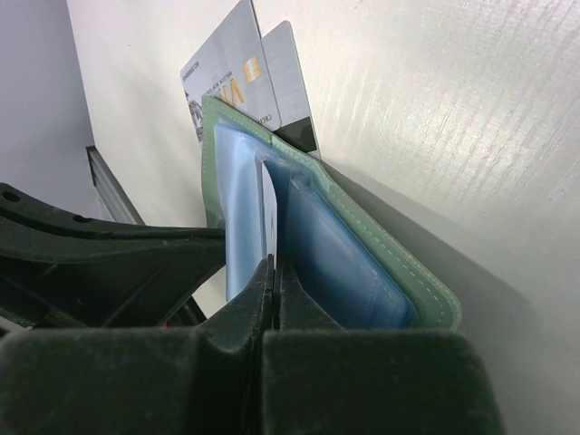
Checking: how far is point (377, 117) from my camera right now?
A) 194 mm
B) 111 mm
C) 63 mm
B

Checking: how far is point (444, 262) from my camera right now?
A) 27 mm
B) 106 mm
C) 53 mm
B

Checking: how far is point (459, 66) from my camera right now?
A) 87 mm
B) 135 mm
A

